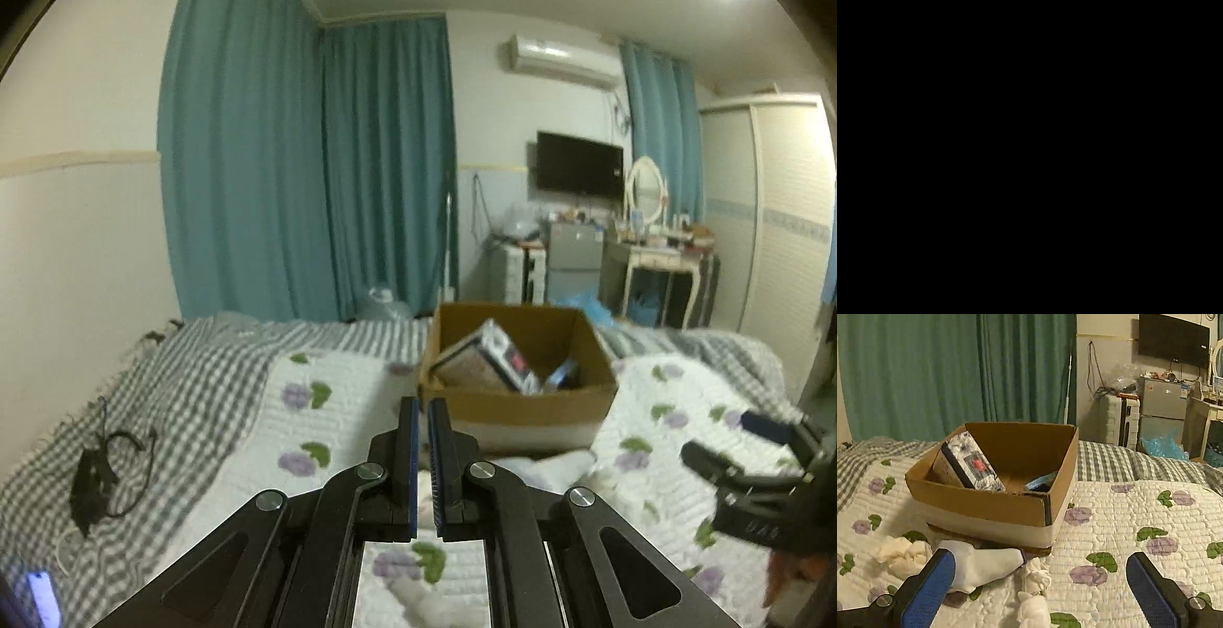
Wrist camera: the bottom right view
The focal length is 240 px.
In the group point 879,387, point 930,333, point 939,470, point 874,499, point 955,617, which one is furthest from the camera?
point 930,333

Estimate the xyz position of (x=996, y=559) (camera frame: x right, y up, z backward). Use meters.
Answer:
(-0.039, -0.101, -0.258)

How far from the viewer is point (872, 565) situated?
0.295 m

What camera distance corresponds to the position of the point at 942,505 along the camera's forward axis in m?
0.301

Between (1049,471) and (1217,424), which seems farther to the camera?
(1217,424)

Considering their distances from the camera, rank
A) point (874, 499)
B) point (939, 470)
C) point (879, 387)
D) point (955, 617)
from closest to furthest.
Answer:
point (955, 617) < point (939, 470) < point (874, 499) < point (879, 387)

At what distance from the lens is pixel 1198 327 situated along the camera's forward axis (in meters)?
1.453

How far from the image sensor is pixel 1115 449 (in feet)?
1.800

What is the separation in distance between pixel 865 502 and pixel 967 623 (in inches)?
13.95

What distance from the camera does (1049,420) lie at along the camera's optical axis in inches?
89.96

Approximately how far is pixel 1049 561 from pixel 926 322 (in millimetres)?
1610

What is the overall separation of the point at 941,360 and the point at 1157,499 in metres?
1.639

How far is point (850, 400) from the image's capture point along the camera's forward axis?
0.776 meters

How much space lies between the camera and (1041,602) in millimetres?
215

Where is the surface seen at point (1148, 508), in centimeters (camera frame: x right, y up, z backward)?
(19.6, -5.9, -35.5)

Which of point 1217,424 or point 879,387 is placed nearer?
point 879,387

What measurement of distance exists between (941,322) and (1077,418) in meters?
1.466

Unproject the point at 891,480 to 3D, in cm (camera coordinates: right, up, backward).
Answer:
(-29.9, -1.6, -45.0)

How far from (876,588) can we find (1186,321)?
2.533 metres

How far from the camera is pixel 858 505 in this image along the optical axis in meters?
0.408

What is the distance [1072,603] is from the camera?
0.780 ft

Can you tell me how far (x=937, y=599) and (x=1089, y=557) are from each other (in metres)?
0.254
